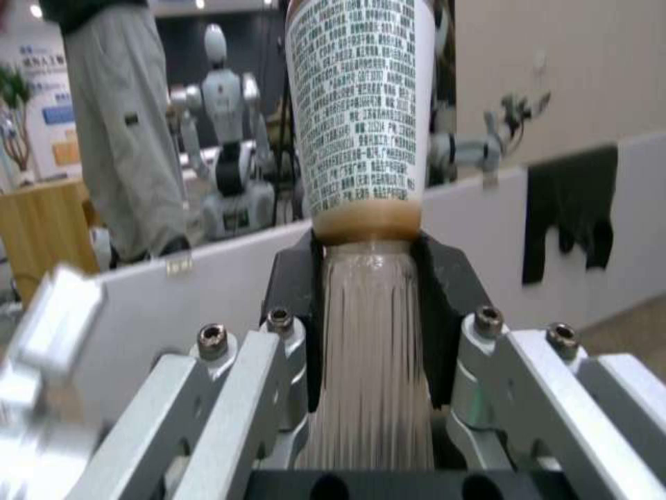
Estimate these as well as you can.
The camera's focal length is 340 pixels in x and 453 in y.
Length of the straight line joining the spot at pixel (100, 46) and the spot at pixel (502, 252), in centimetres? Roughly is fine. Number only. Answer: 127
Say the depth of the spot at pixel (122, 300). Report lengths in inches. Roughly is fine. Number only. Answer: 23
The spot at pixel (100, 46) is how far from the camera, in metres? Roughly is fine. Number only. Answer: 1.05
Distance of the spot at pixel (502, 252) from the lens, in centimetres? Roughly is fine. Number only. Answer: 82
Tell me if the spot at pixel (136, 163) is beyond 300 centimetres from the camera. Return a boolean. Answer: False
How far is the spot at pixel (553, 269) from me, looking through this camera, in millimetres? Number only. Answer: 878
